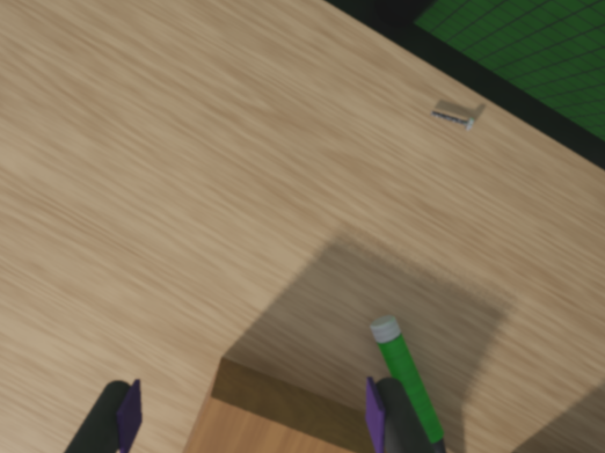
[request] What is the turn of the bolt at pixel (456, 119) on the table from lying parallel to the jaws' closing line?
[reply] 17 deg
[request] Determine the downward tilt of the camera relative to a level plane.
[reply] 83 deg
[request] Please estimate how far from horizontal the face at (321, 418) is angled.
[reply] 90 deg
